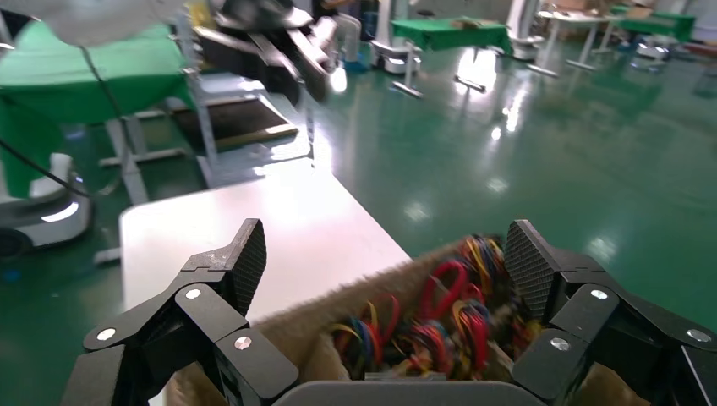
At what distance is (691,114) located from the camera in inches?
133.75

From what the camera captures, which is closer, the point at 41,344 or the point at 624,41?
the point at 41,344

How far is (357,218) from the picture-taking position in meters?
0.933

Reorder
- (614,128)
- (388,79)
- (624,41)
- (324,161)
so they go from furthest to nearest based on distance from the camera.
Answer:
(624,41), (388,79), (614,128), (324,161)

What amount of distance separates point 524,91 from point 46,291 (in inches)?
157.50

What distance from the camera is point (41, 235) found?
1560 mm

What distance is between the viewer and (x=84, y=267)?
1555mm

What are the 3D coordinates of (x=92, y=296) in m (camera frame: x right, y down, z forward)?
(-1.055, 0.352, 1.435)

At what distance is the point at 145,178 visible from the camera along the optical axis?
211.8 centimetres

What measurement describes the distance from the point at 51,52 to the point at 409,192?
5.578 ft

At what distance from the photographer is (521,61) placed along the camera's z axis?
4678 mm

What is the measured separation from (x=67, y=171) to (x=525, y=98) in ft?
11.785

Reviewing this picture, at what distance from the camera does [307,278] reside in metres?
0.763

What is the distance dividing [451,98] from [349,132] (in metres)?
1.250

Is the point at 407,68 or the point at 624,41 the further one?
the point at 624,41

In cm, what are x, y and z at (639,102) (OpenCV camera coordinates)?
(275.3, -103.0, 360.9)

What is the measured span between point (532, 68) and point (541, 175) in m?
2.628

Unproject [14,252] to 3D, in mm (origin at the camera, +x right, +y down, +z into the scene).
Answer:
(-1461, 192, 1542)

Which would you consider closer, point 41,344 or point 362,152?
point 41,344

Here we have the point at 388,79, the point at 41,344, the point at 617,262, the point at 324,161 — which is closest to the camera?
the point at 41,344

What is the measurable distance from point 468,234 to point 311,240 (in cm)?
120.2

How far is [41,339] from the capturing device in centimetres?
127.8

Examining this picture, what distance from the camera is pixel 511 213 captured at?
2.034 meters
